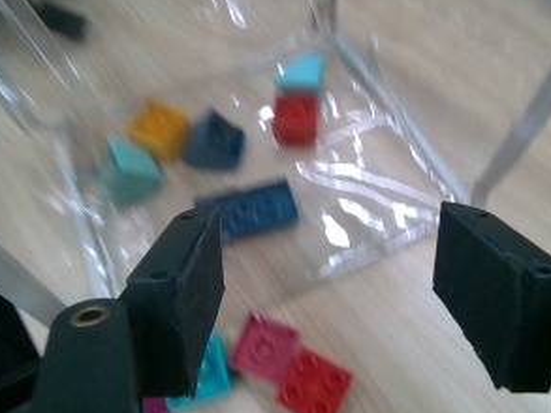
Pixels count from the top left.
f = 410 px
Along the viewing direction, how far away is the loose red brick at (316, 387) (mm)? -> 210 millimeters
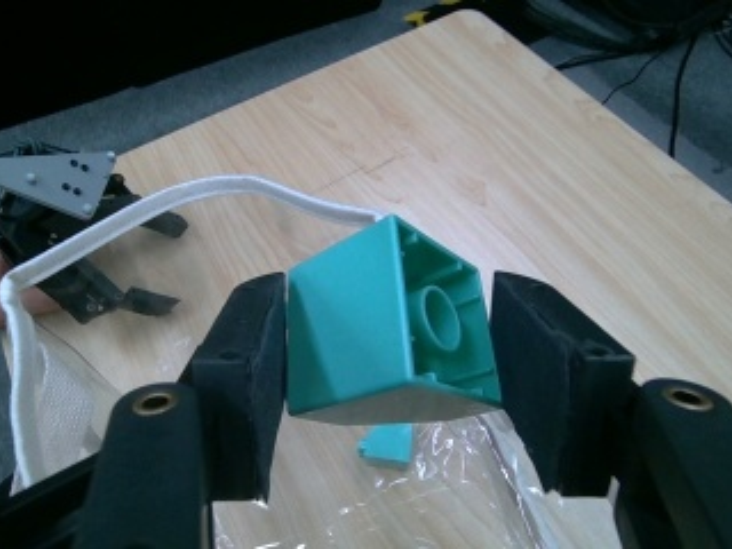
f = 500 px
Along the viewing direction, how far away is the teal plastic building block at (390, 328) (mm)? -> 86 millimeters
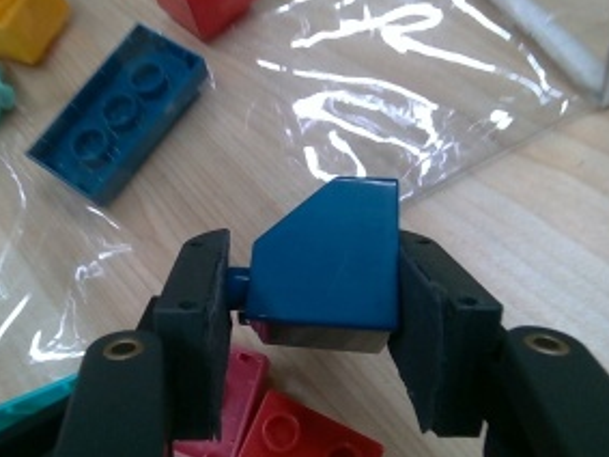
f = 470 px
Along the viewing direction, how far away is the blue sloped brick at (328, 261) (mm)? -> 94 millimeters
